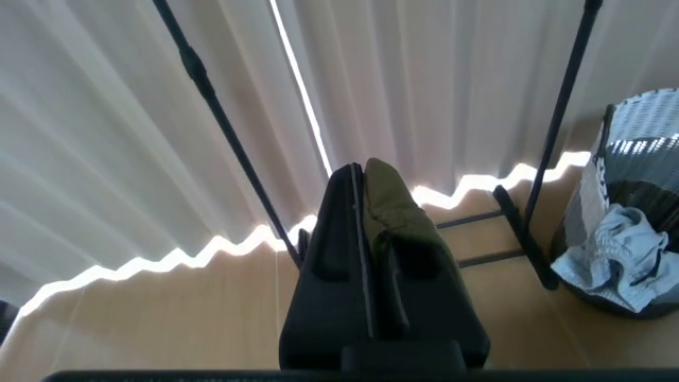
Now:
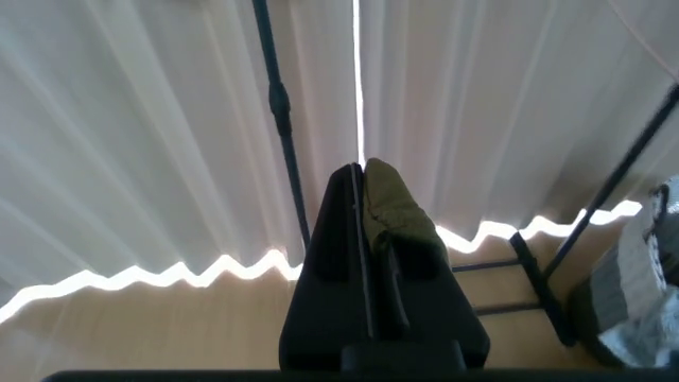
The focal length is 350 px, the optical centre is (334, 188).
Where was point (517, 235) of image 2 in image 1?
[499, 186]
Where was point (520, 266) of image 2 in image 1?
[503, 217]
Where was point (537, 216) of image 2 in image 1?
[518, 164]
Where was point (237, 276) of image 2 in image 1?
[230, 254]
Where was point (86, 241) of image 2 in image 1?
[87, 235]
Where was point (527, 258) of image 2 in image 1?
[510, 208]
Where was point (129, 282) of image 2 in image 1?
[135, 272]
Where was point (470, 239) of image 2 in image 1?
[450, 194]
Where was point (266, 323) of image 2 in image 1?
[258, 295]
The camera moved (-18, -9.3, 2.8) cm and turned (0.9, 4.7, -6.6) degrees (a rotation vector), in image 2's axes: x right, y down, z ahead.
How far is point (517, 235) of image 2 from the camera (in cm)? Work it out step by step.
In image 1: (499, 186)
Lens distortion: small
Corrected for the turn = (499, 186) rotated by (-0.9, -4.7, 6.6) degrees = (464, 208)
Disparity in x = 464 - 517 = -53 px
Pixels from centre = 464 - 334 = 130 px
Depth = (focal length * move right - pixels from centre * move ahead) / disparity = (350 * (-18) - 130 * 2.8) / (-53) = (-6300 - 364) / (-53) = -6664 / (-53) = 125.7 cm
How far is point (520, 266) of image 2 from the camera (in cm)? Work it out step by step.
In image 1: (503, 217)
Lens distortion: small
Corrected for the turn = (503, 217) rotated by (-0.9, -4.7, 6.6) degrees = (465, 238)
Disparity in x = 465 - 520 = -55 px
Pixels from centre = 465 - 334 = 131 px
Depth = (focal length * move right - pixels from centre * move ahead) / disparity = (350 * (-18) - 131 * 2.8) / (-55) = (-6300 - 366.8) / (-55) = -6666.8 / (-55) = 121.2 cm
